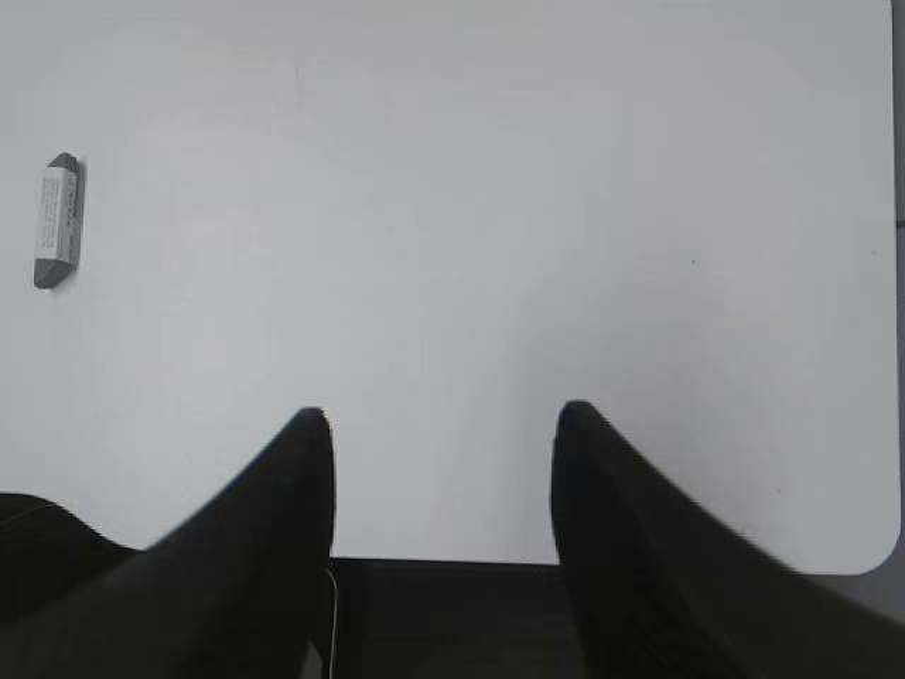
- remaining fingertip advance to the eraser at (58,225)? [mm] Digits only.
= 219
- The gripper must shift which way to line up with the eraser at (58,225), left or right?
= left
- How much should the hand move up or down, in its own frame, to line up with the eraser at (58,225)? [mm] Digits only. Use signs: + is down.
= 24
